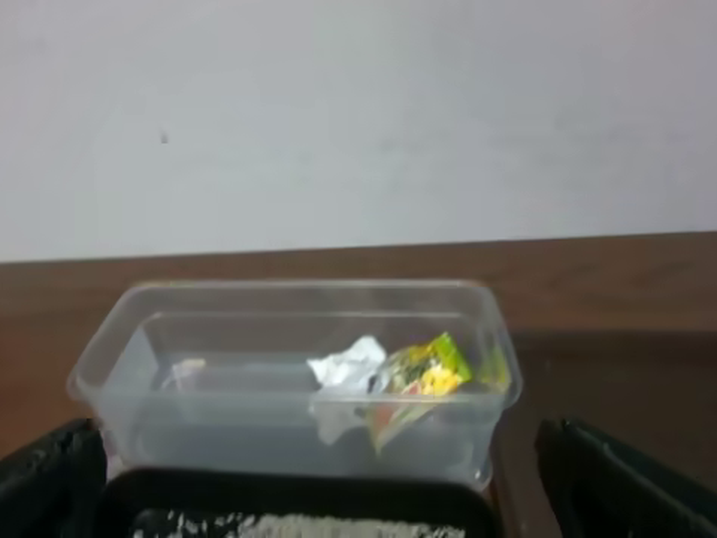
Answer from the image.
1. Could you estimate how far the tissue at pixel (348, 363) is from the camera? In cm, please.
43.8 cm.
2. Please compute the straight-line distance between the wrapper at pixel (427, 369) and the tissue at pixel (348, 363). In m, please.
0.070 m.
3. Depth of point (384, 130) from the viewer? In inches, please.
23.0 in.
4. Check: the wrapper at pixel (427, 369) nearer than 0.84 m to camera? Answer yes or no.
Yes.
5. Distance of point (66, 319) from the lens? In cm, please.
54.7 cm.
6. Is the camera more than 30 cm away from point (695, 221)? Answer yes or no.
Yes.
